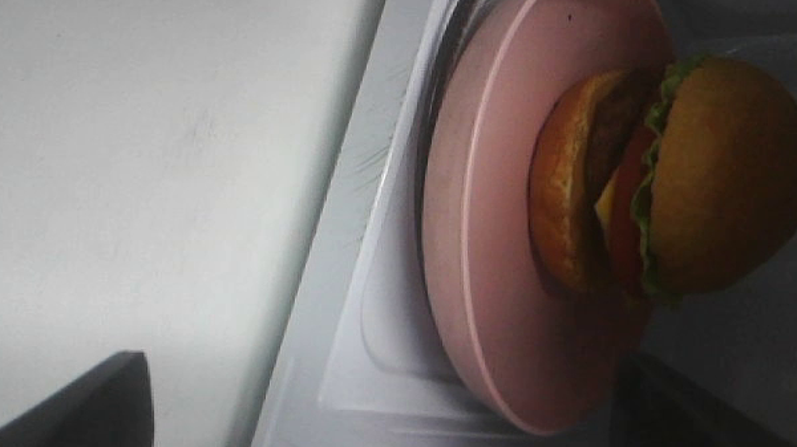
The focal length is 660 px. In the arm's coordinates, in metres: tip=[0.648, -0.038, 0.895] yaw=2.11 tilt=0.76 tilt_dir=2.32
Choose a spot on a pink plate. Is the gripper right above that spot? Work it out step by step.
Pink plate: at (534, 349)
Going straight down, the gripper lands at: (85, 250)
Gap right in the image ≈ 0.183 m
Gap up in the image ≈ -0.070 m
Image right, in the arm's axes = (cos(yaw), sin(yaw)) = (cos(2.11), sin(2.11)) = (-0.513, 0.858)
Image up, in the arm's axes = (-sin(yaw), cos(yaw)) = (-0.858, -0.513)
Move = gap right * image right + gap up * image up = 0.183 * (-0.513, 0.858) + (-0.070) * (-0.858, -0.513) = (-0.034, 0.193) m
New position = tip + move = (0.648, -0.038) + (-0.034, 0.193) = (0.614, 0.155) m
Distance to move = sqrt((-0.034)^2 + 0.193^2) = 0.196 m
Lined up (within 0.02 m)? 0.196 >= 0.02, so no
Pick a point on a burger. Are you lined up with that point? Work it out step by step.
Burger: at (670, 174)
Going straight down, the gripper lands at: (85, 250)
Gap right in the image ≈ 0.182 m
Gap up in the image ≈ 0.020 m
Image right, in the arm's axes = (cos(yaw), sin(yaw)) = (cos(2.11), sin(2.11)) = (-0.513, 0.858)
Image up, in the arm's axes = (-sin(yaw), cos(yaw)) = (-0.858, -0.513)
Move = gap right * image right + gap up * image up = 0.182 * (-0.513, 0.858) + 0.020 * (-0.858, -0.513) = (-0.111, 0.146) m
New position = tip + move = (0.648, -0.038) + (-0.111, 0.146) = (0.537, 0.108) m
Distance to move = sqrt((-0.111)^2 + 0.146^2) = 0.183 m
Lined up (within 0.02 m)? 0.183 >= 0.02, so no
